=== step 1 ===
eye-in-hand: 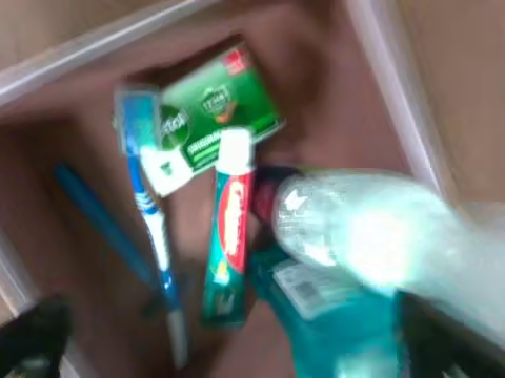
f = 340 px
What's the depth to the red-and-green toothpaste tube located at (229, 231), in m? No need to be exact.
0.21 m

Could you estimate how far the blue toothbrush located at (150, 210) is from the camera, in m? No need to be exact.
0.20 m

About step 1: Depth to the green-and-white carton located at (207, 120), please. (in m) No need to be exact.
0.20 m

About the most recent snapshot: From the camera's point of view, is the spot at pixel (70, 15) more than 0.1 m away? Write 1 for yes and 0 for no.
1

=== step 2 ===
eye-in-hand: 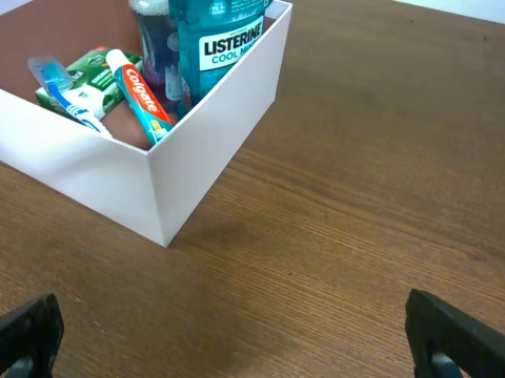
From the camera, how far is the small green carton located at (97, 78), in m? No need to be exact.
0.29 m

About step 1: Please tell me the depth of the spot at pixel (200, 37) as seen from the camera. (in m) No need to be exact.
0.20 m

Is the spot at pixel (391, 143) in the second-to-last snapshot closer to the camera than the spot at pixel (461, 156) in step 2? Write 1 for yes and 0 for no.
1

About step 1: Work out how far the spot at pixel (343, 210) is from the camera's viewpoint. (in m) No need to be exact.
0.14 m

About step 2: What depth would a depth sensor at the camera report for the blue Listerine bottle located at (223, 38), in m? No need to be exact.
0.22 m

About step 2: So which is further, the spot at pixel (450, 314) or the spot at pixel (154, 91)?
The spot at pixel (154, 91)

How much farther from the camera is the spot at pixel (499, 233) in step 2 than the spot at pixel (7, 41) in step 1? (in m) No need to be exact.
0.07 m

